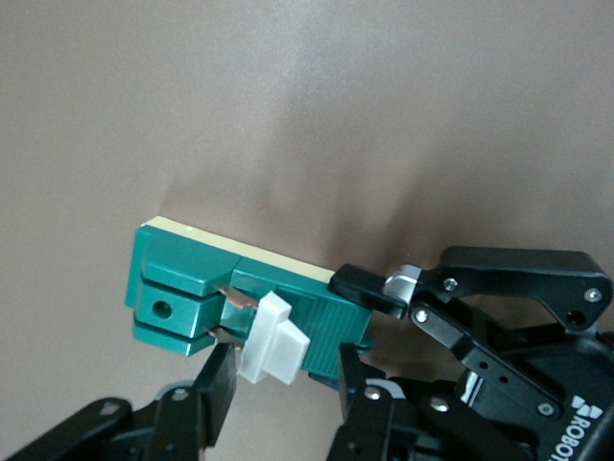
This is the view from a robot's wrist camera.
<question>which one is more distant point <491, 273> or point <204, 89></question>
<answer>point <204, 89></answer>
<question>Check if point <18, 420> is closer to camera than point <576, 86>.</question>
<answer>No</answer>
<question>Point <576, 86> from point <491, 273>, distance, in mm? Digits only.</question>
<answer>92</answer>
